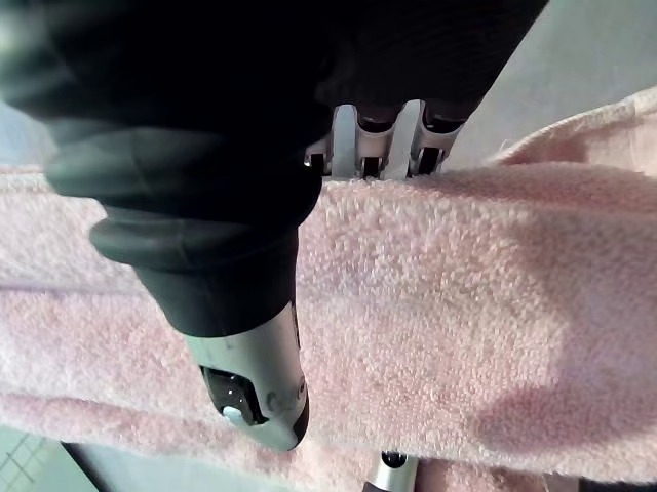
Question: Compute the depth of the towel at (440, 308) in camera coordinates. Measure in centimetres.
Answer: Approximately 12.3 centimetres.

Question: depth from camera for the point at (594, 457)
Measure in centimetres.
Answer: Approximately 13.8 centimetres.

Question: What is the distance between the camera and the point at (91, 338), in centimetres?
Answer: Approximately 14.7 centimetres.

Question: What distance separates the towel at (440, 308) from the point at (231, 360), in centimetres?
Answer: Approximately 8.7 centimetres.

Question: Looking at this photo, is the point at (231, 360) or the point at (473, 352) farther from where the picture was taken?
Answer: The point at (473, 352).

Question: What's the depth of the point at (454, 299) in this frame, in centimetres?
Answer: Approximately 12.0 centimetres.

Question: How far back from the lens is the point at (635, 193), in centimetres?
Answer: Approximately 11.3 centimetres.

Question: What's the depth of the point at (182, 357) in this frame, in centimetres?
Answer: Approximately 14.6 centimetres.

